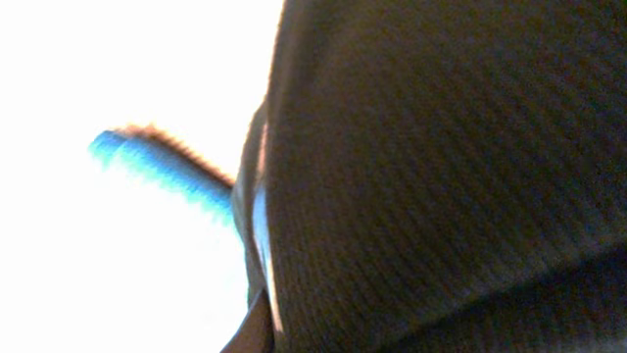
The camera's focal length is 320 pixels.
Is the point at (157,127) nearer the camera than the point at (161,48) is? no
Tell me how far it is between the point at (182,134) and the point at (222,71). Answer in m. 0.079 m
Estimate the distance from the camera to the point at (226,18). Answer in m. 0.191 m
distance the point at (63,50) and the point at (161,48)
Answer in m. 0.115 m
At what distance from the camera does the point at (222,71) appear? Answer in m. 0.213 m
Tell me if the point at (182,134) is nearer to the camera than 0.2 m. no
